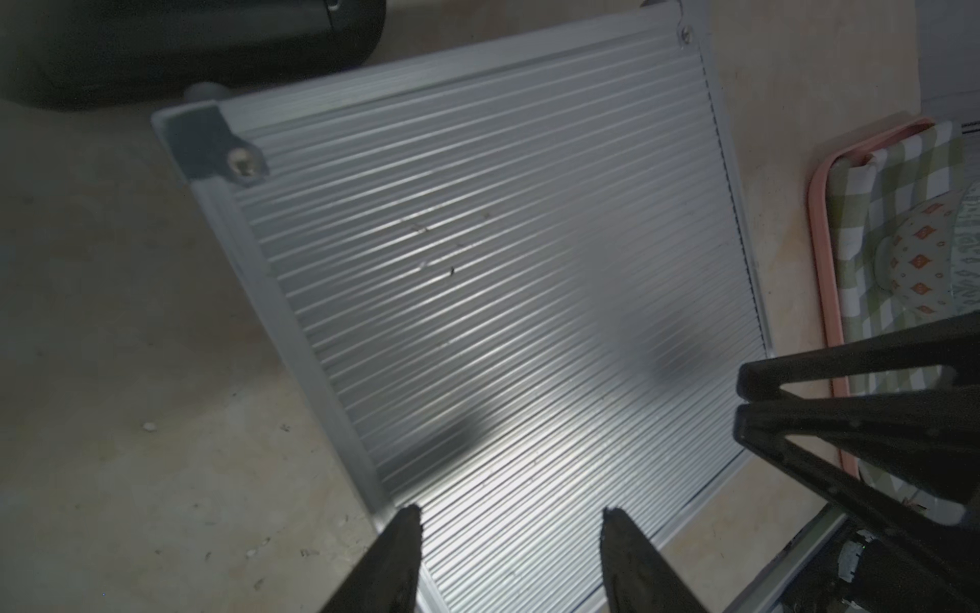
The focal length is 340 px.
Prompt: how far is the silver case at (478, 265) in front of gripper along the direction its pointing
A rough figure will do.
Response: approx. 0.04 m

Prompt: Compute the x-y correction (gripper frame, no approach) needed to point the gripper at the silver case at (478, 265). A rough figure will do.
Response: 0.01 m left, 0.05 m up

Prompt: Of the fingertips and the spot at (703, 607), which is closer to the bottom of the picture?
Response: the spot at (703, 607)

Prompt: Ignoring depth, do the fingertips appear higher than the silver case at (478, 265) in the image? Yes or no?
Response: no

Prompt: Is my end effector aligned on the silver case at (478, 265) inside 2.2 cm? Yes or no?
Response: no

